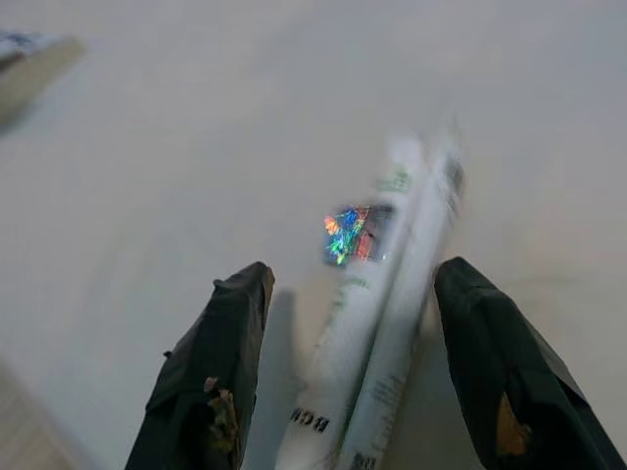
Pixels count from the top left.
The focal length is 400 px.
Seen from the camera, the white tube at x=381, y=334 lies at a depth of 10.4 centimetres.
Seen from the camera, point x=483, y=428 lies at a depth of 7.3 centimetres.
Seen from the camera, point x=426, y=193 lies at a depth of 11.9 centimetres.
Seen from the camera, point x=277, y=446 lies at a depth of 11.3 centimetres.
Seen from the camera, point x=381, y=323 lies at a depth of 10.6 centimetres.
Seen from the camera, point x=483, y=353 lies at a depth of 7.2 centimetres.
